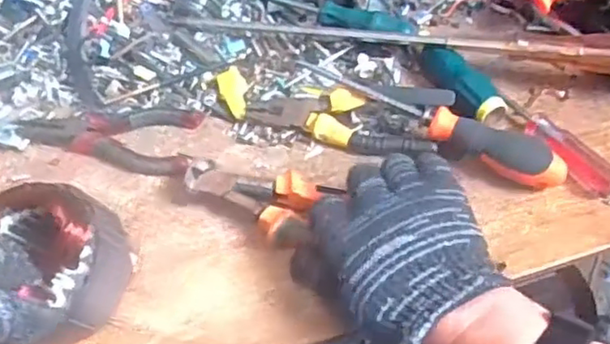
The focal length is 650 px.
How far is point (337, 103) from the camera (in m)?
0.51
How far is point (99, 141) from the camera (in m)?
0.52
